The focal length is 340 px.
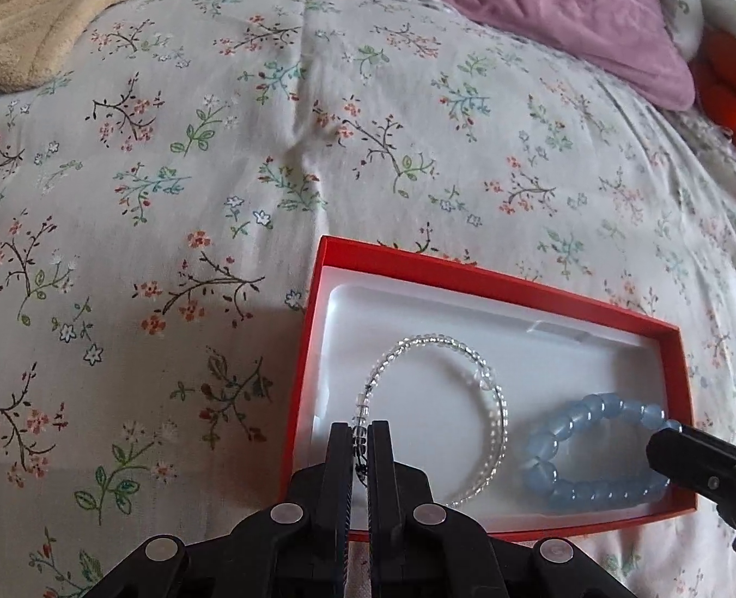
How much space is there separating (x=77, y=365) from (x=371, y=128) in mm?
208

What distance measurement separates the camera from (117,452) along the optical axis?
0.12m

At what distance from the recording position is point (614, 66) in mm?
442

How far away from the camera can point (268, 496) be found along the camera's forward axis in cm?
13.5

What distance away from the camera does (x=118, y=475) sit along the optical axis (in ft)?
0.40

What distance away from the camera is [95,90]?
20.3 centimetres

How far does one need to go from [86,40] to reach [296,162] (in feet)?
0.76

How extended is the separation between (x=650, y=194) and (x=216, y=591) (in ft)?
1.32

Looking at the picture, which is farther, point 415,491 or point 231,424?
point 231,424

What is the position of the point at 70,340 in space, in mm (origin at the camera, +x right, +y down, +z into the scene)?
(-132, 16, 142)

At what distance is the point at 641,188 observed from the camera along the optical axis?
29.2 cm

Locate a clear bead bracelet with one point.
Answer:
[480, 377]

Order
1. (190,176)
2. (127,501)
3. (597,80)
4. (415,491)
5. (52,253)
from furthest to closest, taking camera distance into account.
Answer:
(597,80) → (190,176) → (52,253) → (127,501) → (415,491)

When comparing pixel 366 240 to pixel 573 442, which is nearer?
pixel 573 442

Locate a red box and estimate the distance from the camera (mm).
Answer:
[496, 284], 146 mm

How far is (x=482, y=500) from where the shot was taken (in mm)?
122

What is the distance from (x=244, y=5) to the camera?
0.25 meters

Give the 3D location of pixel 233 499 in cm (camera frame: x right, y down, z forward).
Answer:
(-5.0, 7.4, 13.0)

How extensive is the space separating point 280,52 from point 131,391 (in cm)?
22.9
